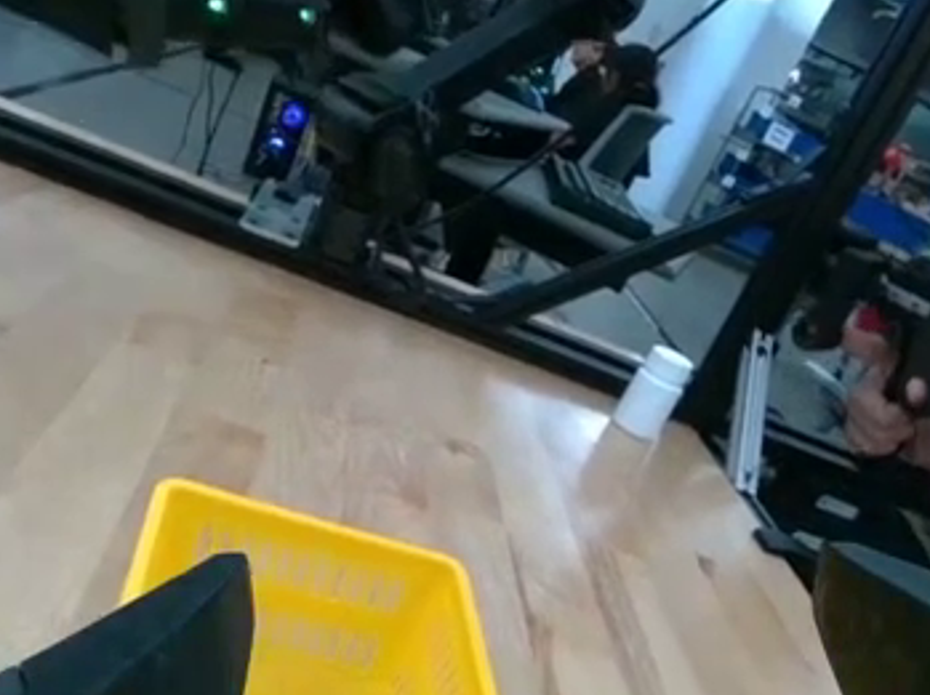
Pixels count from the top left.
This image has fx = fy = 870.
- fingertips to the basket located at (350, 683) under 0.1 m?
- No.
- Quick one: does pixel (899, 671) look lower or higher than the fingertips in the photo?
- Lower.
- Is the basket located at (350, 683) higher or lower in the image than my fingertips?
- Lower.
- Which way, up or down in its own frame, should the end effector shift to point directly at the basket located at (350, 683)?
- Down.
